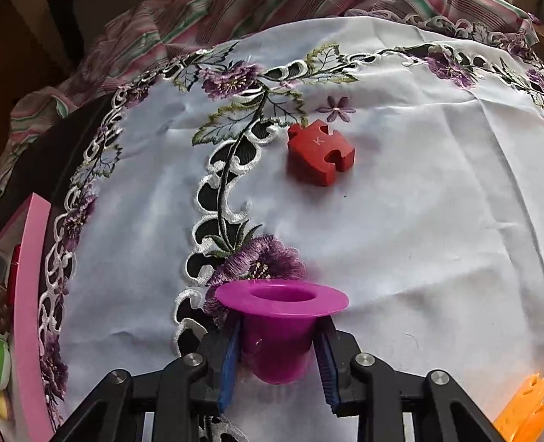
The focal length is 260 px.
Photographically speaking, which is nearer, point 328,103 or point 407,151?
point 407,151

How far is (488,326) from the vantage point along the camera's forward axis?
9.5cm

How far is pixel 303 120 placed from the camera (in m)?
0.187

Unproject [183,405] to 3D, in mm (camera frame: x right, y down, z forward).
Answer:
(-24, 48, 51)

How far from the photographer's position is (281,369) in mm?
95

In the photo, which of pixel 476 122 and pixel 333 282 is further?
pixel 476 122

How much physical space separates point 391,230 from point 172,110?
0.227 meters

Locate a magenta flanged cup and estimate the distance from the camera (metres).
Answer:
(279, 322), 0.089 metres

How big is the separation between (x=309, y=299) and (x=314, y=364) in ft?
0.131

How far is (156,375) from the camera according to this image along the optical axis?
0.066m

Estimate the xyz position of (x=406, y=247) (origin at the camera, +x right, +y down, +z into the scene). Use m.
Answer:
(0.075, 0.014, 0.128)

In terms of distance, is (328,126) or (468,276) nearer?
(468,276)

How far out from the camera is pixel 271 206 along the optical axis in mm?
159

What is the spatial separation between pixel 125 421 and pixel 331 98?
226 mm

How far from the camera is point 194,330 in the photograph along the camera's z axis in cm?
13.0

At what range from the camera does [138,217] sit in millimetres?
176

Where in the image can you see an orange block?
(529, 410)

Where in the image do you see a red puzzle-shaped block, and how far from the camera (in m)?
(320,155), 0.153 m

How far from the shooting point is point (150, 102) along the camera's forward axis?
0.252 meters

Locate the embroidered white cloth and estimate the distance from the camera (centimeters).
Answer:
[429, 222], 13.1 centimeters

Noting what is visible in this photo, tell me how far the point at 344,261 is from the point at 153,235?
0.418 ft
